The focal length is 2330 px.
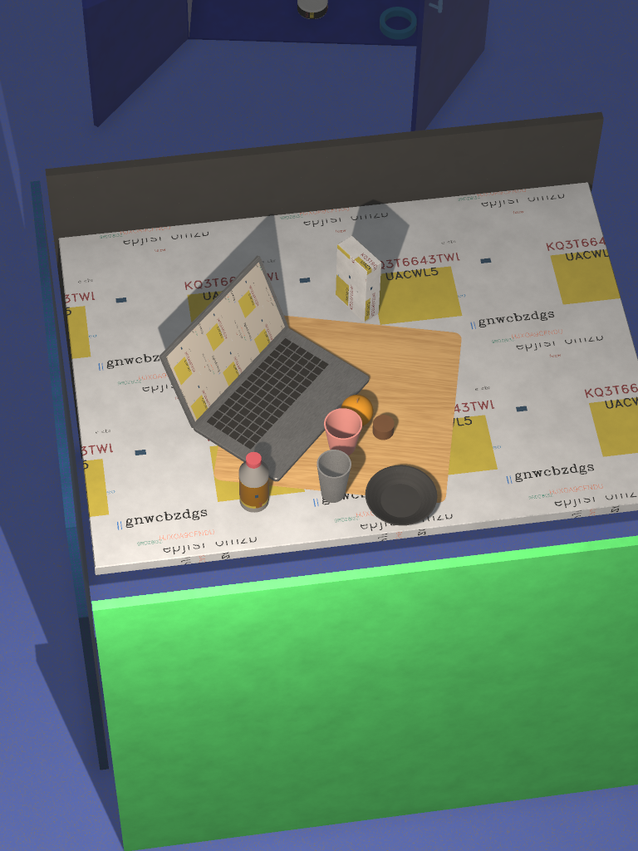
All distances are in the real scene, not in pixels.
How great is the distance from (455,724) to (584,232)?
1.086 m

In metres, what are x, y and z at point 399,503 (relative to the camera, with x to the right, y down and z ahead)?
(0.159, 0.153, 4.580)

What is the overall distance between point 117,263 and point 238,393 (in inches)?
17.10

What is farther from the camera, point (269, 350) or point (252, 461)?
point (269, 350)

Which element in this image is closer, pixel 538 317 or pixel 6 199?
pixel 538 317

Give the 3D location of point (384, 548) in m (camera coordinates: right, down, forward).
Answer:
(0.154, 0.290, 5.511)

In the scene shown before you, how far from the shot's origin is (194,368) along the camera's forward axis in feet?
15.170

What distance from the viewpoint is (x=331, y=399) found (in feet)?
15.455

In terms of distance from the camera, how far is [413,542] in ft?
18.114

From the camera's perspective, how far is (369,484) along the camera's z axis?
4581mm

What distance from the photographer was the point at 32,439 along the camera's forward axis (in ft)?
18.617

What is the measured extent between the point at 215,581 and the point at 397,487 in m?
0.970

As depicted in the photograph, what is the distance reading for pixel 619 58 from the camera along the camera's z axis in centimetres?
642.7

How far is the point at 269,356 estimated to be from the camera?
4768mm

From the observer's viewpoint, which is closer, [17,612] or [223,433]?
[223,433]

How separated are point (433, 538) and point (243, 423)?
0.992m

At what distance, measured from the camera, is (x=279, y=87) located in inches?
249.89
